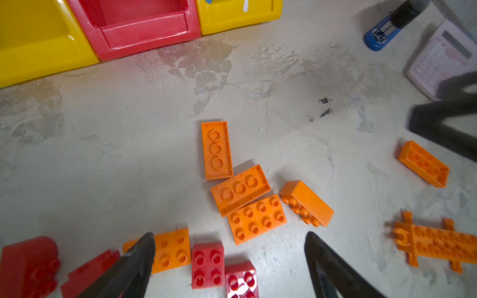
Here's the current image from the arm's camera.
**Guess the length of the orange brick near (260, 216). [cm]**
6.3cm end to end.

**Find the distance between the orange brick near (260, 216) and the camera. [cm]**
Somewhere near 18.9cm.

